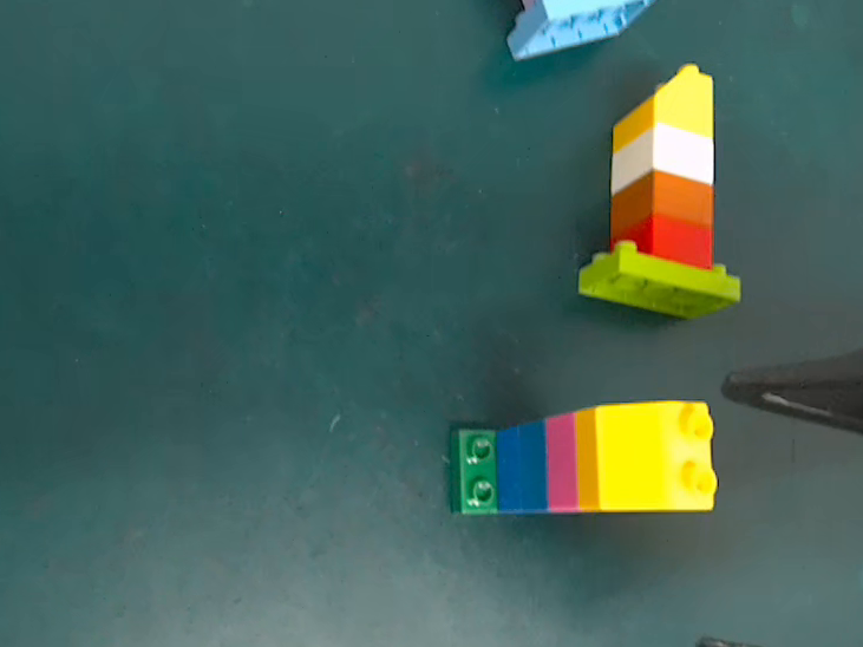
To make space for a caption beside the yellow brick at <641, 446>, away from the green brick at <468, 442>, should the image be padded on the left or right edge?
right
Making a two-panel strip of the yellow brick at <641, 446> and the green brick at <468, 442> arranged as they are in the photo, which panel goes on the left, the yellow brick at <641, 446> or the green brick at <468, 442>?
the green brick
